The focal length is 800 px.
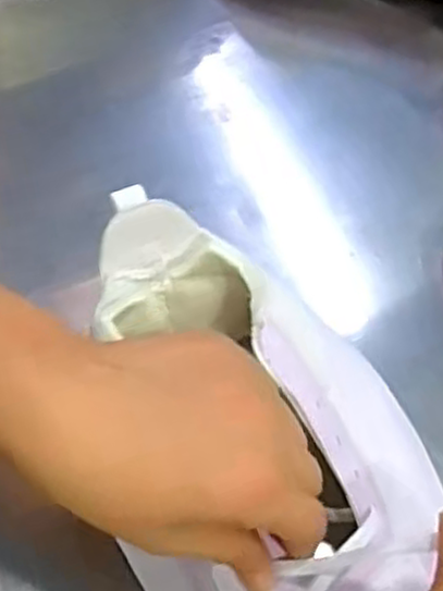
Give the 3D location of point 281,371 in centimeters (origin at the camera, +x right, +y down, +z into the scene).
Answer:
(2.6, 3.3, 34.3)

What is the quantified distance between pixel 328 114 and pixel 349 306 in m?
0.156

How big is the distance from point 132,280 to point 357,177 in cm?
19.2

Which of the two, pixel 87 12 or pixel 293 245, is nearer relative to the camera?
pixel 293 245

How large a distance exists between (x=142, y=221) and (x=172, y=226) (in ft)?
0.050

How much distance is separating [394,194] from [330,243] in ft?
0.201

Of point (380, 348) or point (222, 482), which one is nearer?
point (222, 482)

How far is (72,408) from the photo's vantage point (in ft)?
0.875

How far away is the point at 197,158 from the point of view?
491 millimetres

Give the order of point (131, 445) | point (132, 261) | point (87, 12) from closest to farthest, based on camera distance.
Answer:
point (131, 445) < point (132, 261) < point (87, 12)

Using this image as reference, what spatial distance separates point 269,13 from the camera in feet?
1.898

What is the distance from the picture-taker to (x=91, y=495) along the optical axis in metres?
0.266

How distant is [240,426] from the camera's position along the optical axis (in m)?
0.276

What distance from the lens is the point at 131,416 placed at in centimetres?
27.1

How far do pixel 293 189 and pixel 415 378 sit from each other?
139 millimetres

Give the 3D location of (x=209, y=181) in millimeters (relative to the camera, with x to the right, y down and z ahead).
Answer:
(-7, -69, 483)

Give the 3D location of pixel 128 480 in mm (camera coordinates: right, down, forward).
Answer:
(-31, 62, 266)

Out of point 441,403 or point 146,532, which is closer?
point 146,532

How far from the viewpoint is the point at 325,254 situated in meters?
0.461

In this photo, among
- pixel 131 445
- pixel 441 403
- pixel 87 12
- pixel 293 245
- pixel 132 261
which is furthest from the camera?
pixel 87 12

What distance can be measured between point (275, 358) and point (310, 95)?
0.259m

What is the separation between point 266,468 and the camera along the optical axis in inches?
10.82

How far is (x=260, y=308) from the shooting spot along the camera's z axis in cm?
35.4
